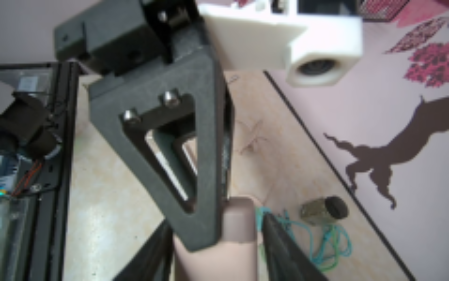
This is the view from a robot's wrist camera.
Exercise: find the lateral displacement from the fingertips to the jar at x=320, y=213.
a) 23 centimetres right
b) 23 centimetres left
a) 23 centimetres right
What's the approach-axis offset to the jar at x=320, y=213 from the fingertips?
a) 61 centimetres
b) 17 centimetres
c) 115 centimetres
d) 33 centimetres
b) 17 centimetres
